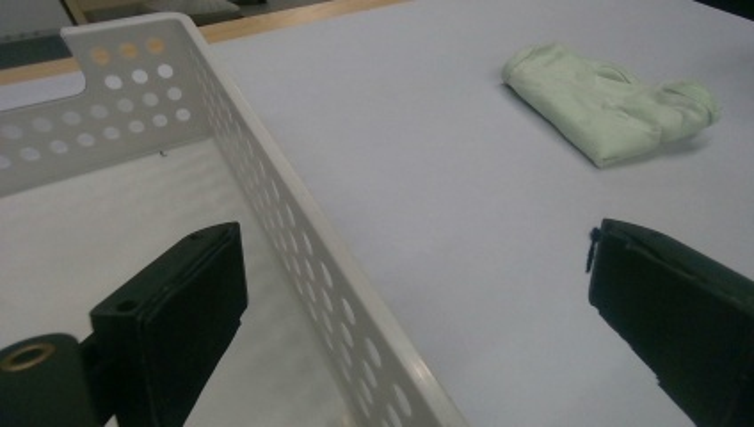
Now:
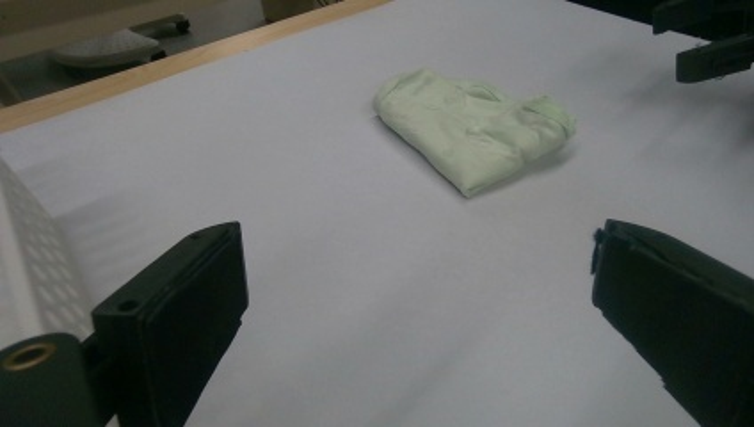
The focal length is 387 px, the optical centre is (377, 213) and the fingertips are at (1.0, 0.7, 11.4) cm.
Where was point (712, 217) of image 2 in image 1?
out of view
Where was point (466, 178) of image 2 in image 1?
[603, 147]
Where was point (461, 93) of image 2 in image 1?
[591, 71]
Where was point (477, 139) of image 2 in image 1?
[613, 114]
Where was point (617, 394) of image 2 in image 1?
out of view
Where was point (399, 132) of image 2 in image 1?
[528, 100]
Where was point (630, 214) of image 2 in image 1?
out of view
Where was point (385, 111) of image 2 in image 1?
[516, 78]
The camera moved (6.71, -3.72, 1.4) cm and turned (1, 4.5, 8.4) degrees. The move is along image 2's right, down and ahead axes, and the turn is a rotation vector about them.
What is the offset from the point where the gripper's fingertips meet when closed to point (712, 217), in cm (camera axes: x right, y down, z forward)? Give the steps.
In image 1: out of view, so can't triangulate
Depth: about 25.5 cm
Right of the camera: about 22.3 cm
Down from the camera: about 0.3 cm
Offset = (right, down, depth) - fingertips = (22.3, 0.3, 25.5) - (1.0, 0.7, 11.4) = (21.3, -0.4, 14.1) cm
Between the fingers? no
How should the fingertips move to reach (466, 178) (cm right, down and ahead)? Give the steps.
In image 1: (603, 147)
Lens distortion: small
With the camera's turn undone = (603, 147) rotated by (-1, -4.5, -8.4) degrees = (553, 128)
Parallax in x = 553 - 466 = 87 px
Pixels from centre = 553 - 377 = 176 px
Depth = (focal length * move right - pixels from centre * move ahead) / parallax = (387 * 6.71 - 176 * 1.4) / 87 = (2596.77 - 246.4) / 87 = 2350.37 / 87 = 27.0 cm
Right of the camera = (x - centre x) * depth / focal length = (466 - 377) * 27.0 / 387 = 6.2 cm
Down from the camera = (y - centre y) * depth / focal length = (178 - 213) * 27.0 / 387 = -2.4 cm
Offset = (right, down, depth) - fingertips = (6.2, -2.4, 27.0) - (1.0, 0.7, 11.4) = (5.2, -3.1, 15.6) cm
Between the fingers? no
